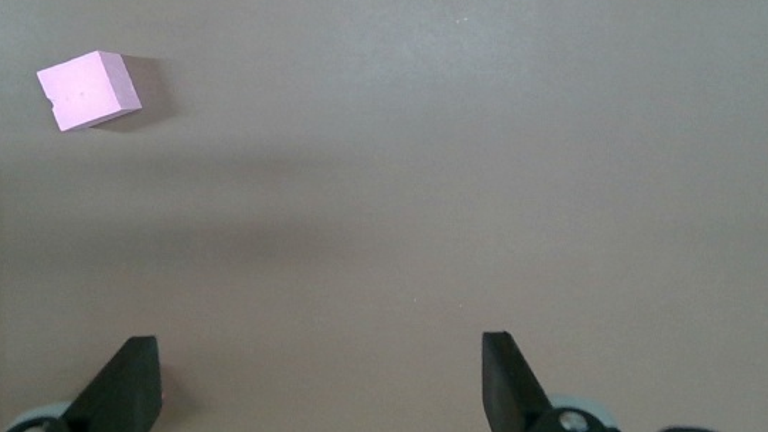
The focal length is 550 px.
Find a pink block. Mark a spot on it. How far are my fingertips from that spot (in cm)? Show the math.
Where the fingertips would meet: at (322, 340), depth ≈ 16.4 cm
Pink block: at (91, 91), depth ≈ 51.3 cm
Forward = object depth - fingertip depth = 51.3 - 16.4 = 34.9 cm
Right of the fingertips ≈ -23.9 cm
Down from the fingertips ≈ -10.5 cm
Distance = sqrt(forward^2 + right^2 + down^2) = sqrt(34.9^2 + (-23.9)^2 + (-10.5)^2) = 43.6 cm
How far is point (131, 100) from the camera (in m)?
0.55
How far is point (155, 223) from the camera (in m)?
0.59
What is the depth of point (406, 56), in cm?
57.8
